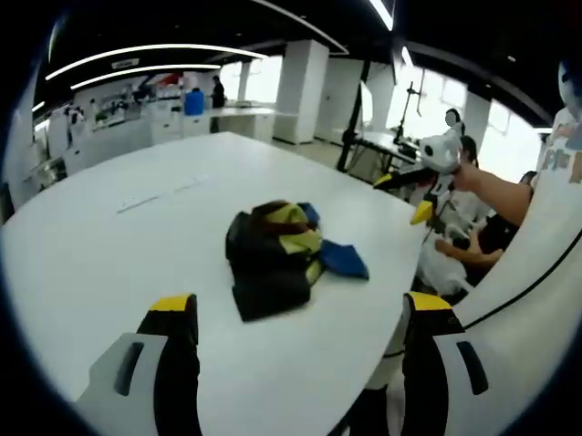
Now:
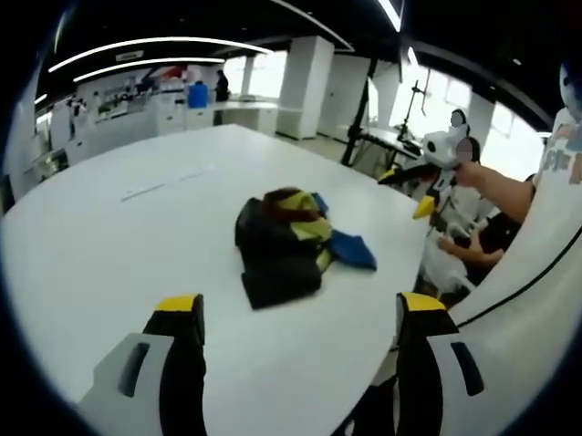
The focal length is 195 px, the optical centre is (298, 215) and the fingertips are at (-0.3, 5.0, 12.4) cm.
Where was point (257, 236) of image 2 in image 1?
[246, 250]
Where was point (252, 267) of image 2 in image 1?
[241, 281]
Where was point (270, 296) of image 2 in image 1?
[260, 309]
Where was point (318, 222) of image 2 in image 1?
[307, 234]
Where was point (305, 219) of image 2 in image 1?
[293, 232]
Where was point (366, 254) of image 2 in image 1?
[358, 263]
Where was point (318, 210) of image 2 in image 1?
[307, 222]
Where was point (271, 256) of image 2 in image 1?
[260, 270]
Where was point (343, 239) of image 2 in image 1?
[334, 249]
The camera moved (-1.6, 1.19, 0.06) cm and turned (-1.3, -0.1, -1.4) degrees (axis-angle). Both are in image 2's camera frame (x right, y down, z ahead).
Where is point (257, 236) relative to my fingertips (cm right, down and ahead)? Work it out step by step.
In image 1: (246, 250)
Lens distortion: too large to triangulate
Depth by eye ~ 25.5 cm
Right of the camera = (x - centre x) * depth / focal length = (257 - 298) * 25.5 / 195 = -5.4 cm
Down from the camera = (y - centre y) * depth / focal length = (236 - 215) * 25.5 / 195 = 2.7 cm
From the fingertips = (right, down, depth) - fingertips = (-5.4, 2.7, 25.5) - (-0.3, 5.0, 12.4) = (-5.1, -2.3, 13.1) cm
Between the fingers? no
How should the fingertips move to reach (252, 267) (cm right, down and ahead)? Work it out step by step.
In image 1: (241, 281)
Lens distortion: too large to triangulate
Depth by eye ~ 25.1 cm
Right of the camera ~ -6.3 cm
Down from the camera ~ 7.0 cm
From the fingertips = (right, down, depth) - fingertips = (-6.3, 7.0, 25.1) - (-0.3, 5.0, 12.4) = (-6.0, 2.0, 12.7) cm
Between the fingers? no
